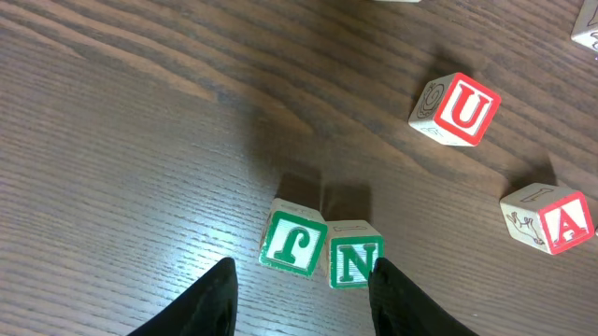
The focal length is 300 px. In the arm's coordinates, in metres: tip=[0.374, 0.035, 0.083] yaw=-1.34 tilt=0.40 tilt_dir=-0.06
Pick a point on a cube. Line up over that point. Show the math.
Cube: pixel (295, 230)
Where the gripper would land: (284, 225)
Offset right in the picture ≈ 0.006 m
Offset up in the picture ≈ -0.002 m
Picture right, in the arm's axes = (cos(yaw), sin(yaw)) = (cos(-1.34), sin(-1.34)) = (0.229, -0.973)
Picture up, in the arm's axes = (-sin(yaw), cos(yaw)) = (0.973, 0.229)
Move = offset right × picture right + offset up × picture up = 0.006 × (0.229, -0.973) + (-0.002) × (0.973, 0.229) = (-0.001, -0.006) m
Target = tip + move = (0.374, 0.035) + (-0.001, -0.006) = (0.373, 0.029) m
Length of the move = √((-0.001)² + (-0.006)²) = 0.006 m
Lined up already (within 0.02 m)? 0.006 < 0.02, so yes
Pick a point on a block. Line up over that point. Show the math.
Block: pixel (458, 105)
Where the gripper would land: (284, 225)
Offset right in the picture ≈ 0.091 m
Offset up in the picture ≈ 0.064 m
Picture right, in the arm's axes = (cos(yaw), sin(yaw)) = (cos(-1.34), sin(-1.34)) = (0.229, -0.973)
Picture up, in the arm's axes = (-sin(yaw), cos(yaw)) = (0.973, 0.229)
Move = offset right × picture right + offset up × picture up = 0.091 × (0.229, -0.973) + 0.064 × (0.973, 0.229) = (0.083, -0.074) m
Target = tip + move = (0.374, 0.035) + (0.083, -0.074) = (0.457, -0.039) m
Length of the move = √(0.083² + (-0.074)²) = 0.111 m
Lined up already (within 0.02 m)? 0.111 ≥ 0.02, so no
